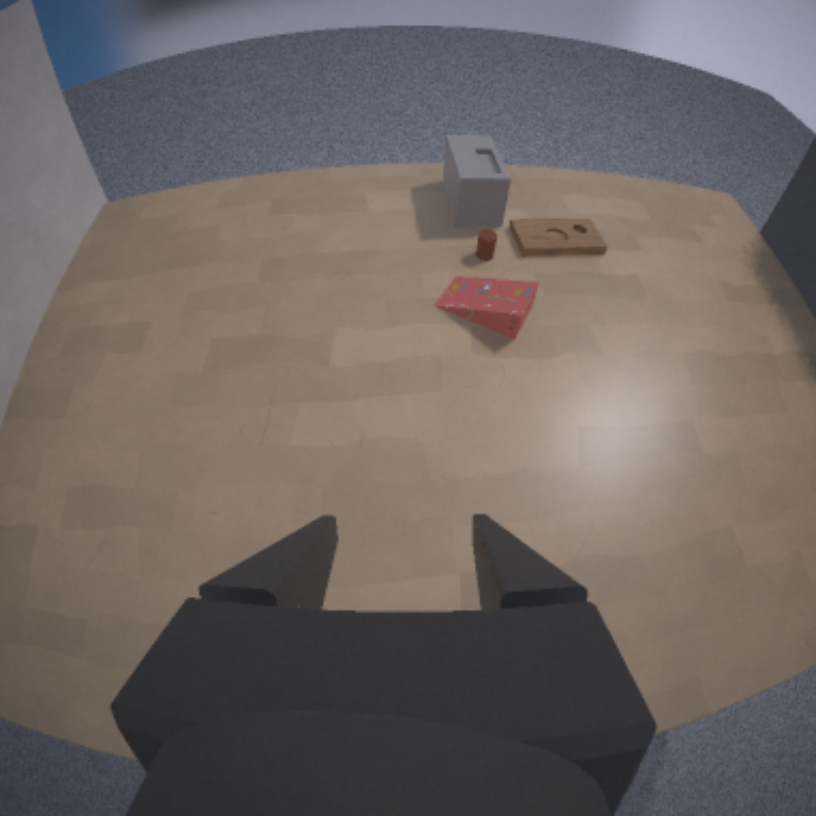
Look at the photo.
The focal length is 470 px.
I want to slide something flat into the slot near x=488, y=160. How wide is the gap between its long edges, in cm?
2.0 cm
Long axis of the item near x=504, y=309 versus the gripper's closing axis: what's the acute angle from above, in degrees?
28 deg
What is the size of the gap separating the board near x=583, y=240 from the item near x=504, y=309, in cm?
6.8 cm
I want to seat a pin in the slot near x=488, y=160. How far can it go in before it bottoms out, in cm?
0.7 cm
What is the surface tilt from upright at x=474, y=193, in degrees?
0 deg
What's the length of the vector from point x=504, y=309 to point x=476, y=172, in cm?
17.2 cm
